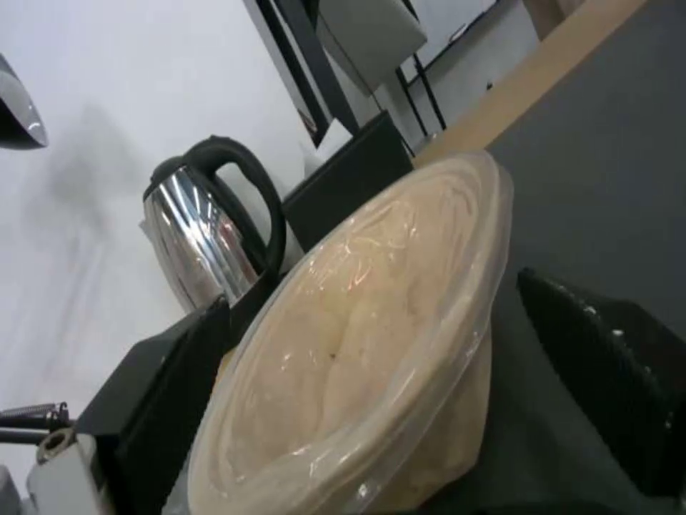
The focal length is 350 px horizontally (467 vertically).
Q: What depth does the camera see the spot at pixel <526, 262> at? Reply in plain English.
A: Around 23.2 cm.
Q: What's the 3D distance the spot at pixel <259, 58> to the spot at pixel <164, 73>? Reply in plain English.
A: Just about 16.9 cm.
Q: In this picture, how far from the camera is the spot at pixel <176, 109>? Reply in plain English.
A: Maybe 62.4 cm.
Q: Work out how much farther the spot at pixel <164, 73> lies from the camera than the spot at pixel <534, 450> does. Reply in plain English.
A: 47.1 cm.
